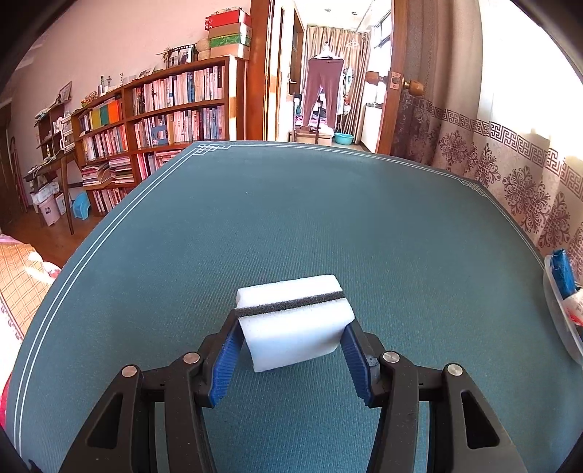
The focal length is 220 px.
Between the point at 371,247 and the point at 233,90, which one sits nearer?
the point at 371,247

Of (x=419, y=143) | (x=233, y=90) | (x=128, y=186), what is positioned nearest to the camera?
(x=419, y=143)

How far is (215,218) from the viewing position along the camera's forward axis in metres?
0.242

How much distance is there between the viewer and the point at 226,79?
87.1 cm

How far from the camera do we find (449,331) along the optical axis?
0.147 m

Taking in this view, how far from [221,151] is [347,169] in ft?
0.846

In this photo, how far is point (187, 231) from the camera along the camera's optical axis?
0.224m

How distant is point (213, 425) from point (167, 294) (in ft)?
0.365

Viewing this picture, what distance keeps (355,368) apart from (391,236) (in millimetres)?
189

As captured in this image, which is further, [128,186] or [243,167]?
[128,186]

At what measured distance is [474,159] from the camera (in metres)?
0.491

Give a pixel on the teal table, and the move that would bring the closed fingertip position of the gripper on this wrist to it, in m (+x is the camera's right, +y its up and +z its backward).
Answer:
(292, 218), offset (-0.001, 0.076, -0.117)

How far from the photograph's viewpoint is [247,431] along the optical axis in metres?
0.097

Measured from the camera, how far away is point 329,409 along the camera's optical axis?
110 mm

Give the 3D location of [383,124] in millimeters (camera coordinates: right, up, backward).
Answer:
(266, 387, -537)

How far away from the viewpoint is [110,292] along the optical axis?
0.513 feet

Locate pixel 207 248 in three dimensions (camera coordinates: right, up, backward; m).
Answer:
(-0.082, 0.007, -0.206)

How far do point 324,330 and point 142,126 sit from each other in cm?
171.4

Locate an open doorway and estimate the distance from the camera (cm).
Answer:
(321, 91), 208.3 cm
